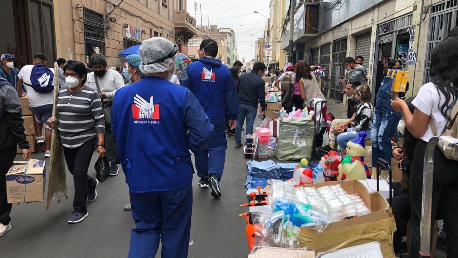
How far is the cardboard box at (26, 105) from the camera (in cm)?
658.6
